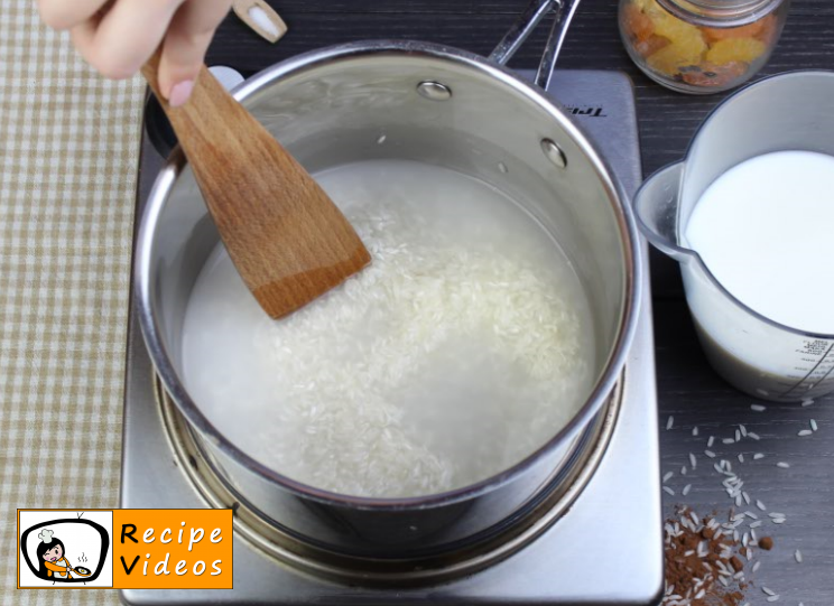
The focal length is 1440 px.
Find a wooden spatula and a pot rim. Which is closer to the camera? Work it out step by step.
Wooden spatula: at (261, 199), depth ≈ 63.5 cm
Pot rim: at (470, 488), depth ≈ 53.8 cm
Compare the depths: 53.8 < 63.5
Closer: pot rim
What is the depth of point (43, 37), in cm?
78.2
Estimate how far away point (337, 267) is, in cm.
66.7
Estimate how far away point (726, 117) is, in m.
0.66
